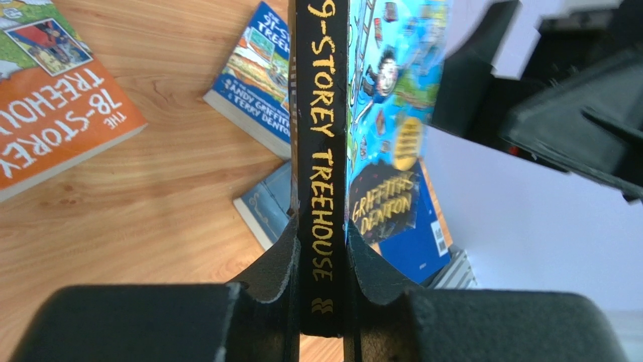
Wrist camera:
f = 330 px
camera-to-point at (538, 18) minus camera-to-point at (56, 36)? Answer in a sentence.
The distance from the camera to the point at (538, 18) exceeds that to the point at (56, 36) by 0.374 meters.

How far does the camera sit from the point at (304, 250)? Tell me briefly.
The point at (304, 250) is at a depth of 0.111 meters.

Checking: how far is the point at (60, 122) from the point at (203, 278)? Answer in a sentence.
A string stretched from the point at (60, 122) to the point at (203, 278) would measure 0.174 meters.

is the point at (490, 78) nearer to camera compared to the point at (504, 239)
Yes.

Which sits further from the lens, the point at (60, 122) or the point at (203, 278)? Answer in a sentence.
Of the pair the point at (203, 278) and the point at (60, 122), the one farther out is the point at (203, 278).

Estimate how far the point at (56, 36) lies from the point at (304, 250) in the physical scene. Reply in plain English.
Straight-line distance, the point at (304, 250) to the point at (56, 36): 0.285 meters.

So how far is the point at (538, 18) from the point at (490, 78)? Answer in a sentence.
The Euclidean distance from the point at (538, 18) to the point at (490, 78) measures 0.546 meters.

